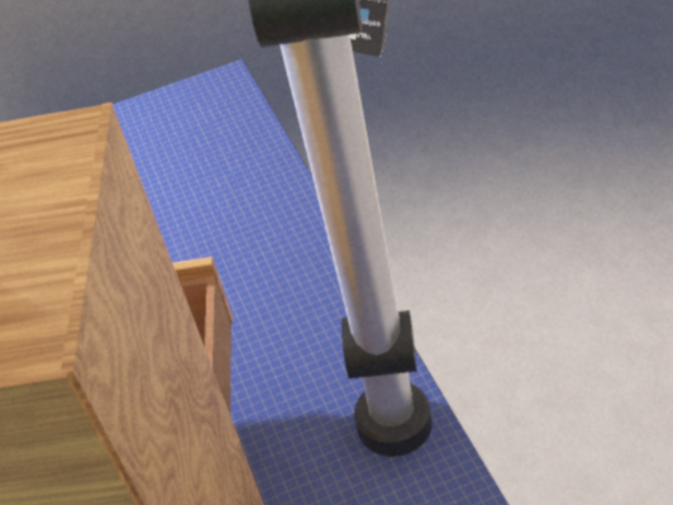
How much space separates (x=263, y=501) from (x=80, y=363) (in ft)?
1.90

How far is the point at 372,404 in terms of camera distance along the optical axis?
3.547 feet

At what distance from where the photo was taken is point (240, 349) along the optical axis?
49.32 inches

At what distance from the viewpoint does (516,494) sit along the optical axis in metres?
2.11

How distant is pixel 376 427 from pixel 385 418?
0.02 meters

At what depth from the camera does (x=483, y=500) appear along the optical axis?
105.8 centimetres

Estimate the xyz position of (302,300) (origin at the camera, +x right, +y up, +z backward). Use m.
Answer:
(-0.042, -0.061, -1.295)

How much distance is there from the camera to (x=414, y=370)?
1.02 meters

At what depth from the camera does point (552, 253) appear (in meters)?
2.57

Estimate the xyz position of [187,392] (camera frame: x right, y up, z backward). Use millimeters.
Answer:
(-117, -111, -808)

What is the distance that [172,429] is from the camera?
0.74 metres

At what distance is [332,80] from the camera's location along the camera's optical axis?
72.8 cm

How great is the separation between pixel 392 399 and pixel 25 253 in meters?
0.53

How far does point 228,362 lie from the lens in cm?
107.5

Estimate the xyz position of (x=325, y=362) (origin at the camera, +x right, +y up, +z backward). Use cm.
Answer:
(-1.3, -13.1, -121.9)
